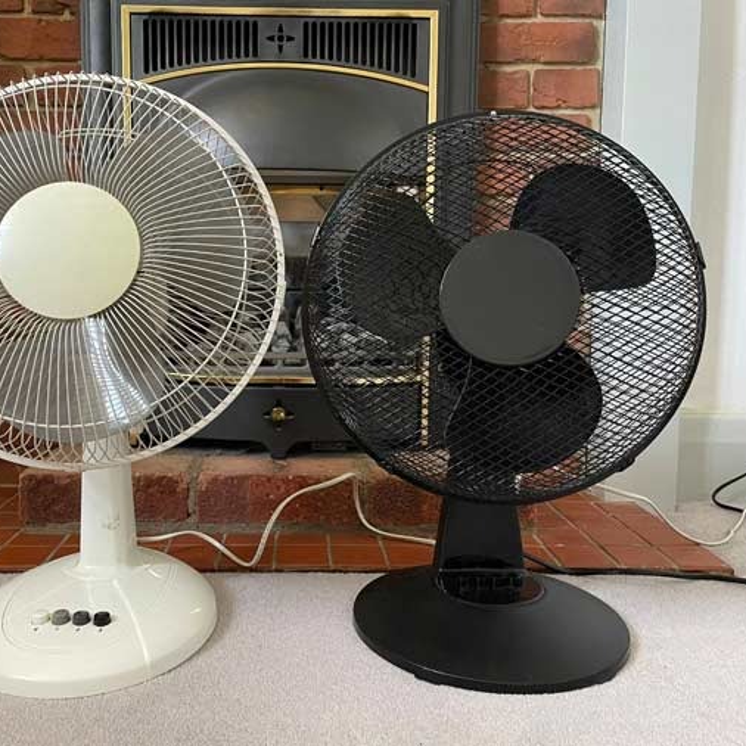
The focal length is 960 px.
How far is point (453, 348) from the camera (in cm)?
68.6
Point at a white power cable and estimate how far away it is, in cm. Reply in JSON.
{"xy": [428, 543], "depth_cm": 98.4}
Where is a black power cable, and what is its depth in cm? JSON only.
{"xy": [677, 575], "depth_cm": 88.7}
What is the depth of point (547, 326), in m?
0.666
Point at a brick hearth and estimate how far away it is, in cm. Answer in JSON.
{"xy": [235, 515], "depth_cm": 101.1}
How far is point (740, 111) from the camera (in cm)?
115.2
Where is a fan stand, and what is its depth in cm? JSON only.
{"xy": [490, 615], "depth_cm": 75.3}
